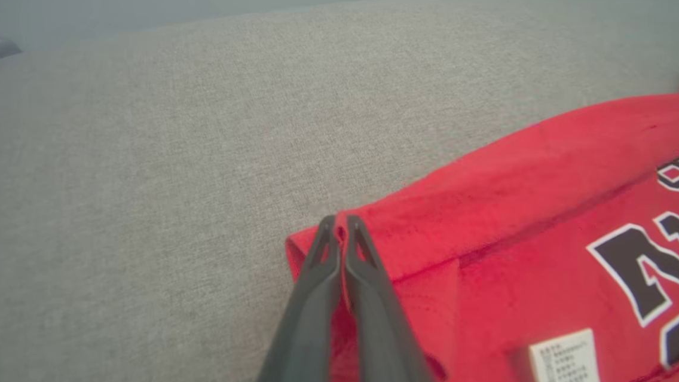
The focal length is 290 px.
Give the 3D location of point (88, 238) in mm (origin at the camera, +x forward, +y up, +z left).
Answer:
(139, -23, 118)

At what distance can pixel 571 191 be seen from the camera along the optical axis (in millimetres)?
149

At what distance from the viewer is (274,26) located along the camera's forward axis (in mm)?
252

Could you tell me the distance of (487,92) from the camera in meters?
0.214

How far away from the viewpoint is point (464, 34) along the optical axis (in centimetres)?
26.4

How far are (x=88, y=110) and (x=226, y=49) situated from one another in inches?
4.06

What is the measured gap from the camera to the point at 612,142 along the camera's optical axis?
6.49 inches

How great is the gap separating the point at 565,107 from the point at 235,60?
9.88 inches

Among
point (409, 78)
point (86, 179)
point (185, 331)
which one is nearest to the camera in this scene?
point (185, 331)

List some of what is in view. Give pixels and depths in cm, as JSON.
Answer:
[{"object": "jersey", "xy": [532, 171], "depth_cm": 15.1}]

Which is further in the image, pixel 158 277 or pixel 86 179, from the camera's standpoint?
pixel 86 179

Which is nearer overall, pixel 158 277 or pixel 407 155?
pixel 158 277

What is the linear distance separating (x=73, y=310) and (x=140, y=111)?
4.66 inches

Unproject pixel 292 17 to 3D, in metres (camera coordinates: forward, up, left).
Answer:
(0.264, 0.159, 0.043)

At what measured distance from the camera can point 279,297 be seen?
130 mm

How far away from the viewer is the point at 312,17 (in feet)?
0.873

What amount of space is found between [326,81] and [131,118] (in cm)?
12.7

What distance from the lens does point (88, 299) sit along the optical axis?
0.410ft
